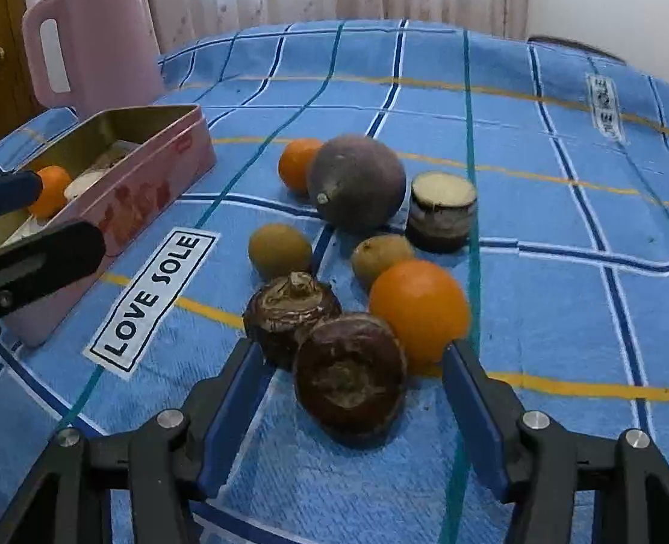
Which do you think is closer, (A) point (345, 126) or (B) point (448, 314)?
(B) point (448, 314)

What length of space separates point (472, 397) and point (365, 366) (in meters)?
0.04

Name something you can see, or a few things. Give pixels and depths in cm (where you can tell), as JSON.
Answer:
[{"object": "blue checked tablecloth", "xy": [617, 317], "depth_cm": 13.3}, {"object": "dull purple round fruit", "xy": [356, 182], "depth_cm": 16.4}, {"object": "dark brown flattish water chestnut", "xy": [350, 381]}, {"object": "pink rectangular tin box", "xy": [153, 191], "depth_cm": 21.5}, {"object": "glossy orange", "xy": [420, 308], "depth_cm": 12.4}]

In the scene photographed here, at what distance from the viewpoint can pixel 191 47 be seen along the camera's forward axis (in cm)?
45.7

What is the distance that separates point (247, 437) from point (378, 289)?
7.2 cm

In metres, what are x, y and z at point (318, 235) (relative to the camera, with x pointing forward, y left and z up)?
(0.194, 0.008, 0.019)

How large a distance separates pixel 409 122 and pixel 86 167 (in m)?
0.31

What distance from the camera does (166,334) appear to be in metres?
0.15

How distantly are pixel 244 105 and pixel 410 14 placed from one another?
140.3 centimetres

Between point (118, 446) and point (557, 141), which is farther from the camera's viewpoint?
point (557, 141)

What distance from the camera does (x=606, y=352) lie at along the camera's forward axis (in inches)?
4.83

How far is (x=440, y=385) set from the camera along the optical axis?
12.8 centimetres

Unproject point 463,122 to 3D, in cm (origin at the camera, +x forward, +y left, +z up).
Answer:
(28.2, -11.0, 12.6)

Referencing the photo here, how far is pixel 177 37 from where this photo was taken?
34.18 inches

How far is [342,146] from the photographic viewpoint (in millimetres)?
171

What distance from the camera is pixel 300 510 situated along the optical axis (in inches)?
3.96

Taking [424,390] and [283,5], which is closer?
[424,390]

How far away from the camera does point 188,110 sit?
0.803 ft
